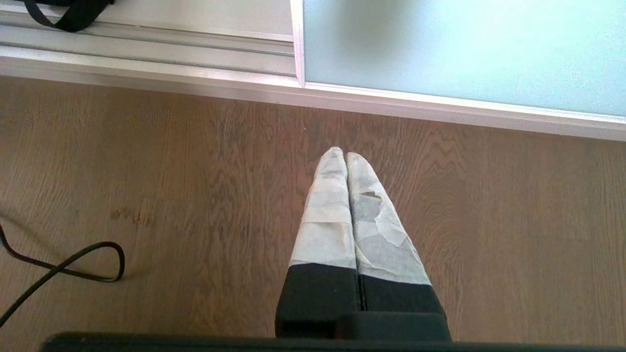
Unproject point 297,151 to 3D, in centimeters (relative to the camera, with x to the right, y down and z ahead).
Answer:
(-3.6, -5.6, 66.2)

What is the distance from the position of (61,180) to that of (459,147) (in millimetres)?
838

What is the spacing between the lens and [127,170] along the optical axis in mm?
637

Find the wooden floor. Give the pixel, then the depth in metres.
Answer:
(195, 196), 0.636 metres

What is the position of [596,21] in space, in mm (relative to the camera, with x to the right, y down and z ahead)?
(326, -181, 360)

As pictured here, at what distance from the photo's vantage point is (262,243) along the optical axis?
0.627 m

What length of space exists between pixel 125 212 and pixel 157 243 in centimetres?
9.1

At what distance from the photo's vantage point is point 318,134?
2.204 feet

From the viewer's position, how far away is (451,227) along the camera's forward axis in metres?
0.660

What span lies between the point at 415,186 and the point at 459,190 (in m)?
0.096

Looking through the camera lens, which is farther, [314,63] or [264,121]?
[264,121]

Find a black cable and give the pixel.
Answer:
[73,266]

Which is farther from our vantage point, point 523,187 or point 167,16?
point 523,187

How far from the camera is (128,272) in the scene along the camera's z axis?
23.88 inches

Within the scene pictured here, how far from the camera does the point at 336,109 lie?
0.681 m

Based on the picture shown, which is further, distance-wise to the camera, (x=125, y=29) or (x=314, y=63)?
(x=125, y=29)

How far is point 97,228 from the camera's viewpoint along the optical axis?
2.025ft

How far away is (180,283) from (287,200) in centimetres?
26.2

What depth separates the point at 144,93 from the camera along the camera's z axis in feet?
2.169
